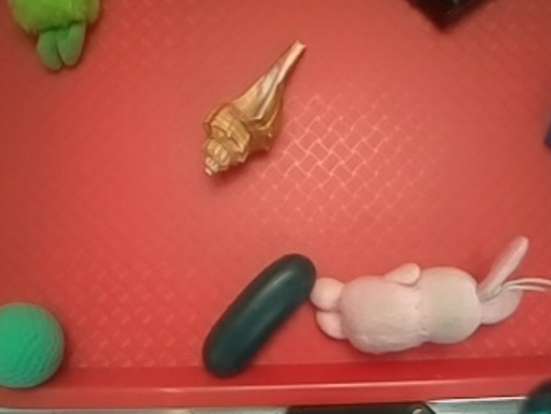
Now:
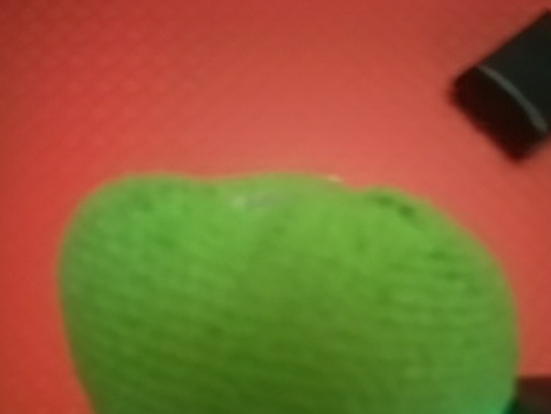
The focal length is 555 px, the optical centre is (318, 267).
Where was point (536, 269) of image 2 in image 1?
[457, 112]
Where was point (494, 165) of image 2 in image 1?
[425, 33]
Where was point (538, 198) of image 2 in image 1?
[460, 58]
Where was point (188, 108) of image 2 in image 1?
out of view
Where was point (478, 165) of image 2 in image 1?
[412, 33]
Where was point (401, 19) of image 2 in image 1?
out of view
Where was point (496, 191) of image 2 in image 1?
[426, 53]
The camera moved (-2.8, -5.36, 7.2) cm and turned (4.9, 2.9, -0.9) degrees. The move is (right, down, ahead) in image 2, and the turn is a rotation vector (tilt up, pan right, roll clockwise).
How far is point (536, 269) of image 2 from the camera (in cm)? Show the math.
In image 1: (457, 112)
Lens distortion: small
Without the rotation = (457, 112) rotated by (-4.9, -2.9, 0.9) degrees = (427, 165)
Shift in x = 427 - 536 = -109 px
Pixels from centre = 427 - 318 = 109 px
Depth = (focal length * move right - pixels from centre * move ahead) / shift = (555 * (-2.8) - 109 * 7.2) / (-109) = (-1554 - 784.8) / (-109) = -2338.8 / (-109) = 21.5 cm
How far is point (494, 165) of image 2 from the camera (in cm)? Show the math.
In image 1: (425, 33)
Lens distortion: small
Without the rotation = (425, 33) rotated by (-4.9, -2.9, 0.9) degrees = (396, 90)
Shift in x = 396 - 494 = -98 px
Pixels from centre = 396 - 318 = 78 px
Depth = (focal length * move right - pixels from centre * move ahead) / shift = (555 * (-2.8) - 78 * 7.2) / (-98) = (-1554 - 561.6) / (-98) = -2115.6 / (-98) = 21.6 cm
